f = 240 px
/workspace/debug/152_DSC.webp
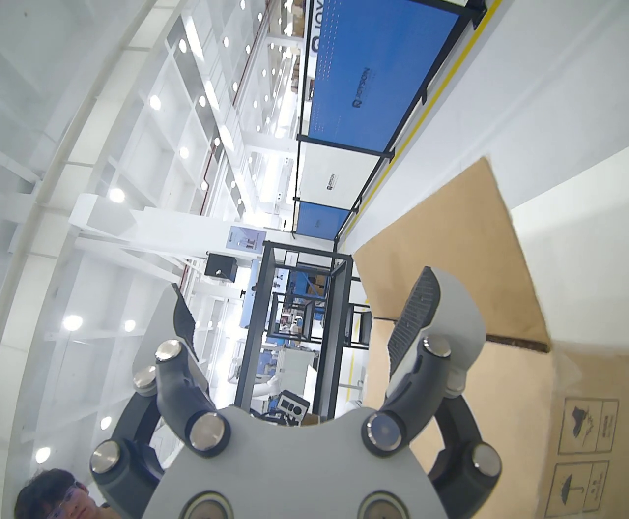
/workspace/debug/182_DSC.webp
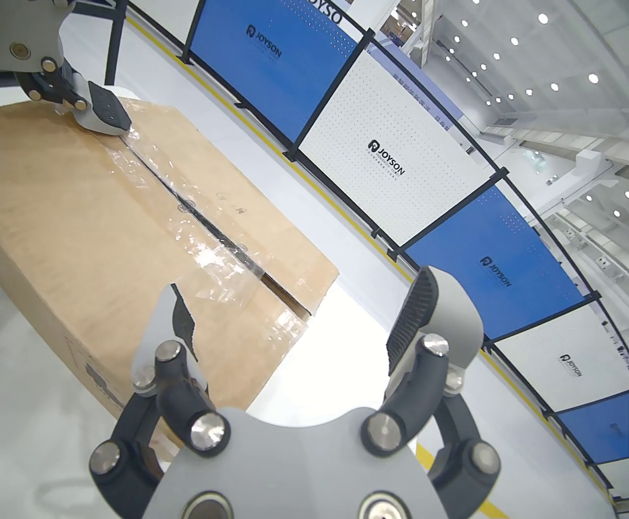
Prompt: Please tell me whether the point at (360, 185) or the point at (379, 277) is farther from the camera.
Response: point at (360, 185)

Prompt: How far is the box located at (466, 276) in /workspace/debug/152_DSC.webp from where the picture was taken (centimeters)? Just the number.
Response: 17.9

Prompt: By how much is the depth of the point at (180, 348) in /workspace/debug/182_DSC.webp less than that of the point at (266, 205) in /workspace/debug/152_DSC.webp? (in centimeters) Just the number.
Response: 556.6

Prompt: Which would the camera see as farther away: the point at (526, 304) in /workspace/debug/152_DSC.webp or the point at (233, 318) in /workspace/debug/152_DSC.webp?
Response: point at (233, 318) in /workspace/debug/152_DSC.webp

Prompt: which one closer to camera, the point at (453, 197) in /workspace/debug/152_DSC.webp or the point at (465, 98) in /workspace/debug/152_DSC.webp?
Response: point at (453, 197) in /workspace/debug/152_DSC.webp

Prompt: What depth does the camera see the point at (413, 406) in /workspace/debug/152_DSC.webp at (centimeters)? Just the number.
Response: 6.3

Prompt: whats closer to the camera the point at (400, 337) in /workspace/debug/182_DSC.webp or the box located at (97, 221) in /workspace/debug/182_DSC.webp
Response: point at (400, 337) in /workspace/debug/182_DSC.webp

